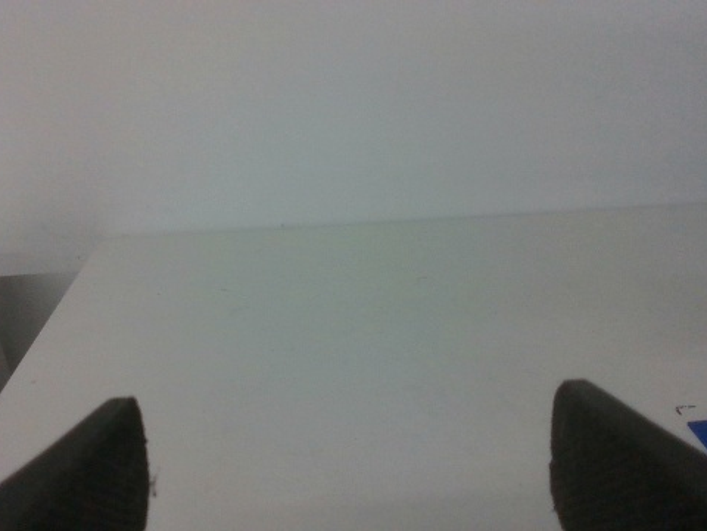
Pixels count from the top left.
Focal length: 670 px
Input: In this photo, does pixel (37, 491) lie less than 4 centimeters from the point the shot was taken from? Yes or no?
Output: no
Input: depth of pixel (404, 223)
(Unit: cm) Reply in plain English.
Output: From where the picture was taken, pixel (404, 223) is about 65.8 centimeters away.
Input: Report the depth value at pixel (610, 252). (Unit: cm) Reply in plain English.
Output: Pixel (610, 252) has a depth from the camera of 57.9 centimeters.
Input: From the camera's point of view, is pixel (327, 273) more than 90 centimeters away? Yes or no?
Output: no
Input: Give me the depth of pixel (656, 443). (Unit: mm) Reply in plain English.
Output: The depth of pixel (656, 443) is 92 millimeters.
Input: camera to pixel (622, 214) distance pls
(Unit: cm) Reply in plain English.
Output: The camera is separated from pixel (622, 214) by 65.2 centimeters.
